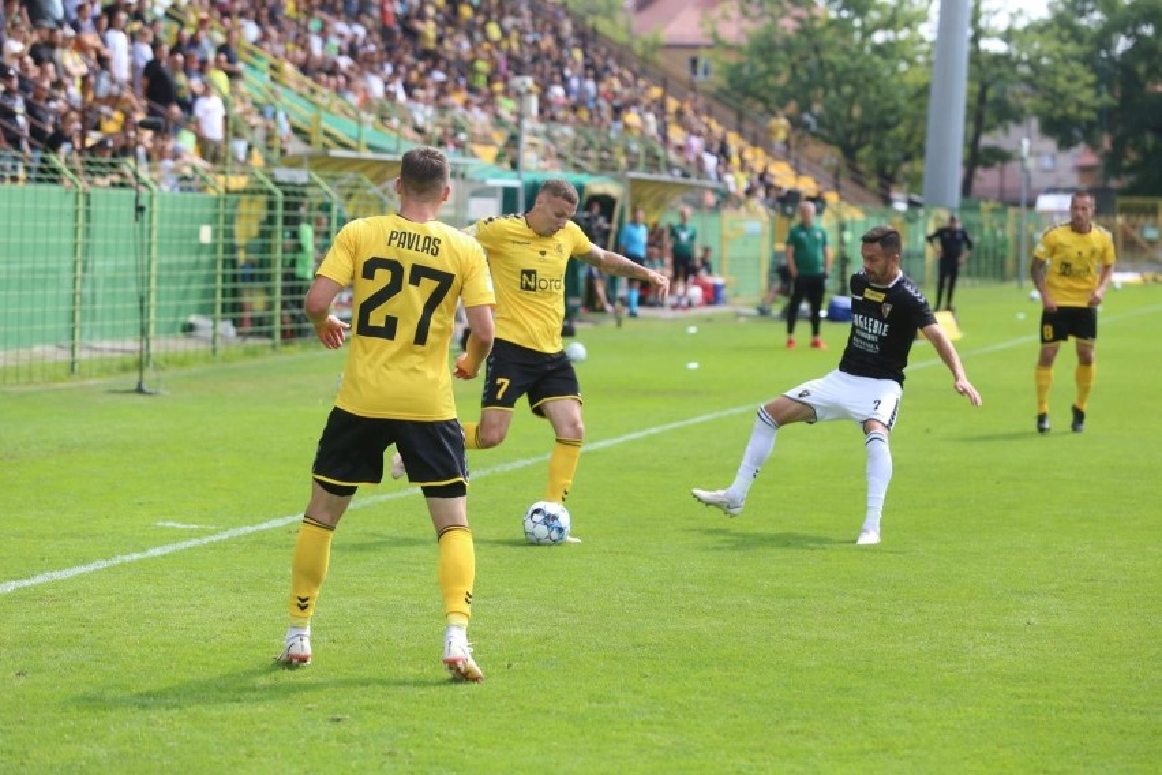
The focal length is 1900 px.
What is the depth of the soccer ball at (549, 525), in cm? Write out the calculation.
Edge pixels: (522, 523), (571, 523)
True size ≈ 26.7 cm
Size in the image = 571 - 522 = 49 px
Distance from the camera = focal length · true size / size in the image = 1900 · 26.7 / 49 = 1035.3 cm
